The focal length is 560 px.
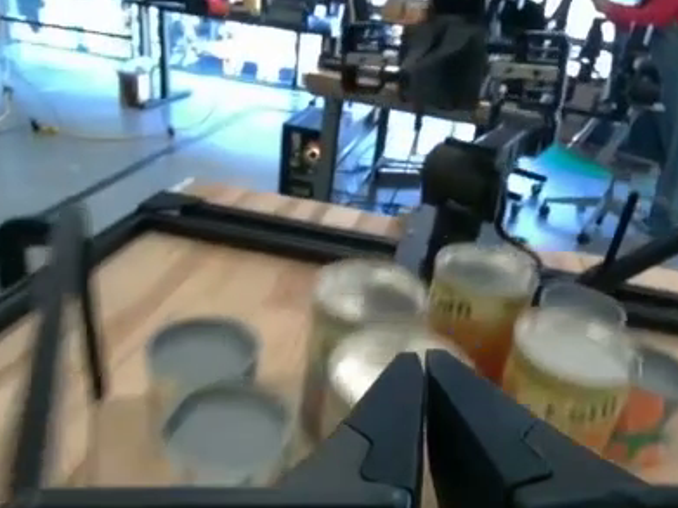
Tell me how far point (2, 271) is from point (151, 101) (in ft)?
14.44

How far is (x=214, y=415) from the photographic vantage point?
0.28m

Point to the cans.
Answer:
(482, 307)

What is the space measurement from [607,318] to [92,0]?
5.10 m

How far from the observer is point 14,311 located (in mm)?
501

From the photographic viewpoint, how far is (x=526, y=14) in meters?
0.50

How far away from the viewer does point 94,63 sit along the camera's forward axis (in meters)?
4.96

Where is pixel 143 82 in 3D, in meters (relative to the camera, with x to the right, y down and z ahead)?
(-1.533, -1.346, 4.551)

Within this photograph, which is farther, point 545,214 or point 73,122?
point 73,122

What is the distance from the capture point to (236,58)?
4.93 m

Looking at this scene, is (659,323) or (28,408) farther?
(659,323)

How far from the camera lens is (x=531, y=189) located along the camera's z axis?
11.596ft

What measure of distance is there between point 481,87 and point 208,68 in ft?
16.36

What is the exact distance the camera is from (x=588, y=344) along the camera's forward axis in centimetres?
29.4

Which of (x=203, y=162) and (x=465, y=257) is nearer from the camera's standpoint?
(x=465, y=257)

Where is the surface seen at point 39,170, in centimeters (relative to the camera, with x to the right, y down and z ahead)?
(-164.1, -45.4, 318.1)

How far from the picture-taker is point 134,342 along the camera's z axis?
490 mm

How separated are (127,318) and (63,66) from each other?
538.6cm
